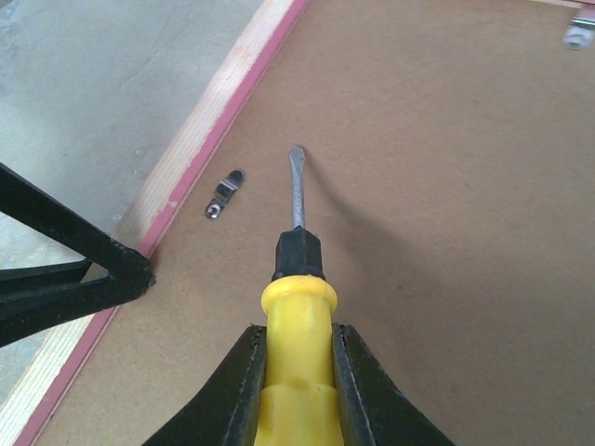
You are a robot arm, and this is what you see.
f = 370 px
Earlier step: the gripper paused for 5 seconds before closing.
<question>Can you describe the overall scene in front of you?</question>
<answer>My gripper is holding a screwdriver with a yellow handle and a black collar over a brown board with pinkish-red edging. Small metal clips sit near the edges of the board, and a grey surface shows beyond it. A black, angular object reaches in from the left side.</answer>
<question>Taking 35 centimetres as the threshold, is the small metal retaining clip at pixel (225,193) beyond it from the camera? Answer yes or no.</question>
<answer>No</answer>
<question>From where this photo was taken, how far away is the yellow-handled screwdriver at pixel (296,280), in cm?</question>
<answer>8.8 centimetres</answer>
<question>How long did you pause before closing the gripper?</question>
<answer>5 seconds</answer>
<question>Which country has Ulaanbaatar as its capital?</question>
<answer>Ulaanbaatar is the capital of Mongolia.</answer>
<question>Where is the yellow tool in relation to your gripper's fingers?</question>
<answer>The yellow tool is between my gripper's two dark fingers.</answer>
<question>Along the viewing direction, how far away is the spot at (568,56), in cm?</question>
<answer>13.1 centimetres</answer>
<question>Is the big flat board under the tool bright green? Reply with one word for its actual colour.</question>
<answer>Brown</answer>
